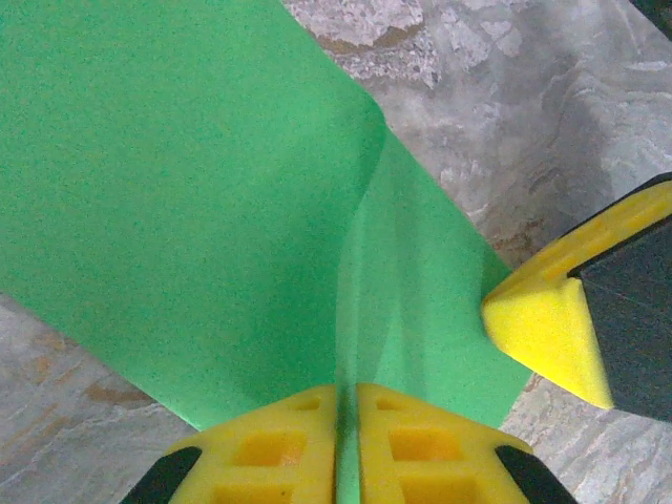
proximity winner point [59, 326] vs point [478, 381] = point [59, 326]
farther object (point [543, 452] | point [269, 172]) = point [543, 452]
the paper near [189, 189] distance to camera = 10 cm
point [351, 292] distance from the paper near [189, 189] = 5 cm
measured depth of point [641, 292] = 9 cm
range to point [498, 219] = 14 cm
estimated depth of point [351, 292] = 12 cm
